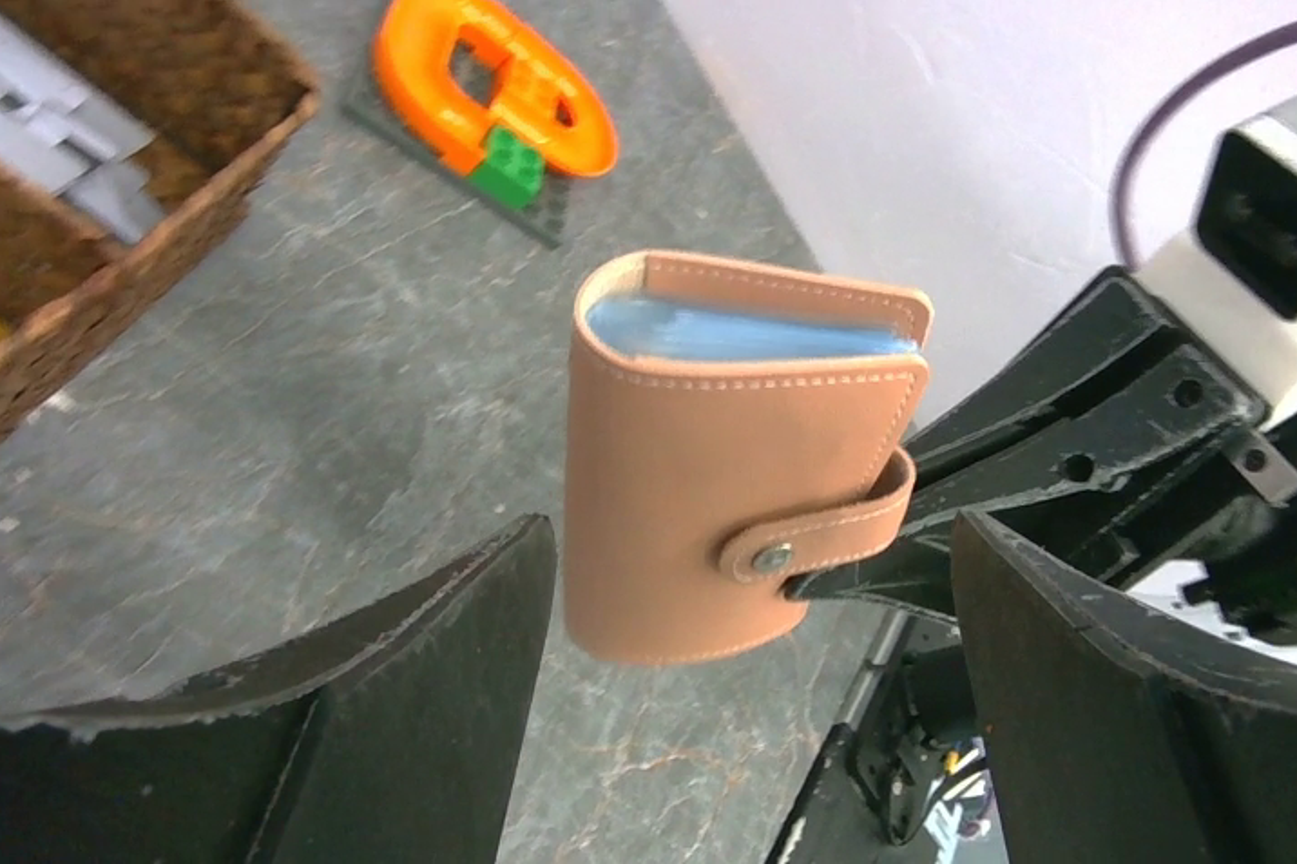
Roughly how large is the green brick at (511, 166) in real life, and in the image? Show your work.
Real size ≈ 3.3 cm
Edge pixels: (496, 197), (523, 144)
Apparent size = √((523 - 496)² + (197 - 144)²) = 59 px
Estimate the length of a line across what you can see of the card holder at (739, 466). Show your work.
Real size ≈ 7.7 cm
Edge pixels: (568, 449), (911, 482)
Apparent size = √((911 - 568)² + (482 - 449)²) = 345 px
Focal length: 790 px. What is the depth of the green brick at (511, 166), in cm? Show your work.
Distance = focal length · real size / apparent size = 790 · 3.3 / 59 = 44.2 cm
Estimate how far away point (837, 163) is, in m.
0.734
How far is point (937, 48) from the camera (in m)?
0.664
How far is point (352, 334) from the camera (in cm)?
33.4
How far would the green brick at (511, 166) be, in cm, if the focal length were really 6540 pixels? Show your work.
Distance = focal length · real size / apparent size = 6540 · 3.3 / 59 = 365.8 cm
